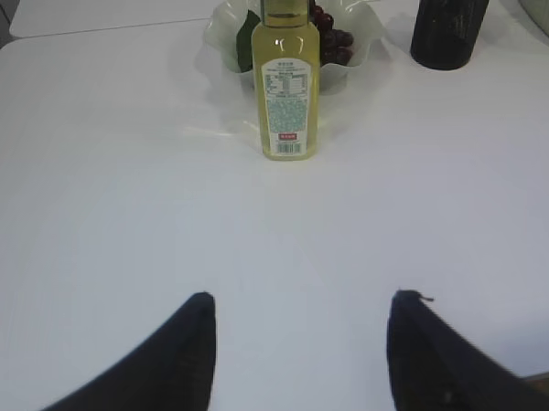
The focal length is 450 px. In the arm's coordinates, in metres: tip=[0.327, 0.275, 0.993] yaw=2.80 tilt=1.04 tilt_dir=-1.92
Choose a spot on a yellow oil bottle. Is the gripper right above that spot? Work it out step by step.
Yellow oil bottle: at (288, 90)
Spot straight below the gripper: below the image
Offset right in the image ≈ -0.007 m
Offset up in the image ≈ 0.291 m
Image right, in the arm's axes = (cos(yaw), sin(yaw)) = (cos(2.80), sin(2.80)) = (-0.942, 0.335)
Image up, in the arm's axes = (-sin(yaw), cos(yaw)) = (-0.335, -0.942)
Move = offset right × image right + offset up × image up = -0.007 × (-0.942, 0.335) + 0.291 × (-0.335, -0.942) = (-0.091, -0.276) m
Goal = tip + move = (0.327, 0.275) + (-0.091, -0.276) = (0.236, -0.001) m
Distance to move = √((-0.091)² + (-0.276)²) = 0.291 m
Lined up (within 0.02 m)? 0.291 ≥ 0.02, so no
